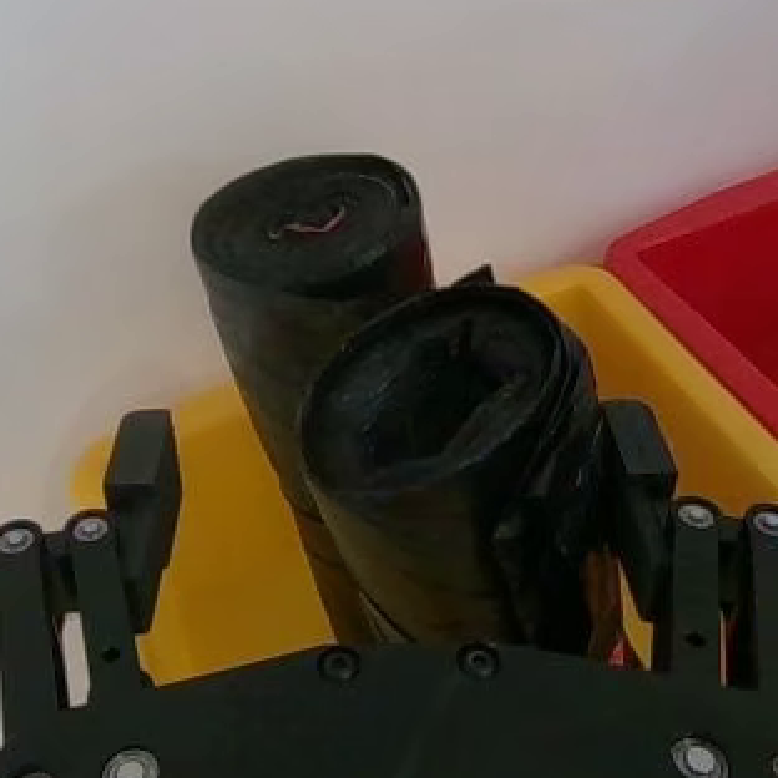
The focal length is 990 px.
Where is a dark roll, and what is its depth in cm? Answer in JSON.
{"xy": [477, 367], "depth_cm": 16.8}
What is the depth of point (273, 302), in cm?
18.5
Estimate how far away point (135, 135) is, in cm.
26.1
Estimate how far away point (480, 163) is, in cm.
30.8
